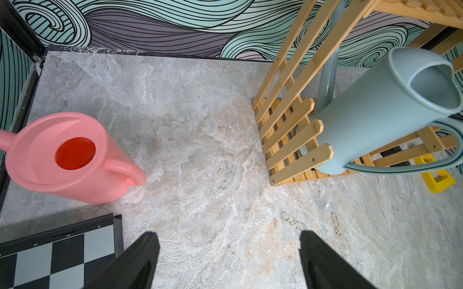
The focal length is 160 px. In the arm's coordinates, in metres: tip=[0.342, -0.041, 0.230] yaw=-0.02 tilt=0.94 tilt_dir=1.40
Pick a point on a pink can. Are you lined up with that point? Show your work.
Pink can: pixel (70, 154)
Going straight down, the gripper lands at: (204, 234)
Gap right in the image ~ -0.180 m
Gap up in the image ~ 0.086 m
Image right, in the arm's axes = (cos(yaw), sin(yaw)) = (cos(-0.02), sin(-0.02)) = (1.000, -0.020)
Image up, in the arm's axes = (-sin(yaw), cos(yaw)) = (0.020, 1.000)
Move = gap right * image right + gap up * image up = -0.180 * (1.000, -0.020) + 0.086 * (0.020, 1.000) = (-0.178, 0.090) m
Goal = tip + move = (0.342, -0.041) + (-0.178, 0.090) = (0.164, 0.049) m
Distance to move = sqrt((-0.178)**2 + 0.090**2) = 0.199 m
Lined up (within 0.02 m)? 0.199 >= 0.02, so no
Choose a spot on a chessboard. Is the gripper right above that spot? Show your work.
Chessboard: pixel (57, 255)
Going straight down, the gripper lands at: (204, 234)
Gap right in the image ~ -0.193 m
Gap up in the image ~ -0.022 m
Image right, in the arm's axes = (cos(yaw), sin(yaw)) = (cos(-0.02), sin(-0.02)) = (1.000, -0.020)
Image up, in the arm's axes = (-sin(yaw), cos(yaw)) = (0.020, 1.000)
Move = gap right * image right + gap up * image up = -0.193 * (1.000, -0.020) + (-0.022) * (0.020, 1.000) = (-0.193, -0.018) m
Goal = tip + move = (0.342, -0.041) + (-0.193, -0.018) = (0.149, -0.059) m
Distance to move = sqrt((-0.193)**2 + (-0.018)**2) = 0.194 m
Lined up (within 0.02 m)? 0.194 >= 0.02, so no
